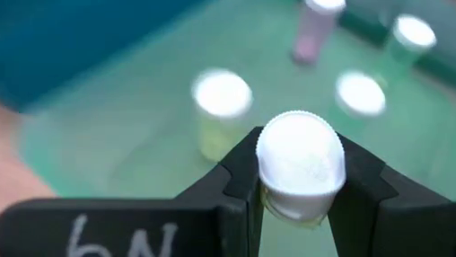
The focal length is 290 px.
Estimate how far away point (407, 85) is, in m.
0.266
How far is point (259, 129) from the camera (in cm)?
10.6
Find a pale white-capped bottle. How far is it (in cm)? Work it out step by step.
Pixel: (301, 162)
Endpoints: (295, 111), (308, 224)
Apparent size = √((308 − 295)² + (224 − 111)²) = 114 px
Physical size ≈ 3.2 cm
Depth = focal length × physical size / apparent size = 290 × 3.2 / 114 = 8.1 cm
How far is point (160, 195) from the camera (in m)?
0.175
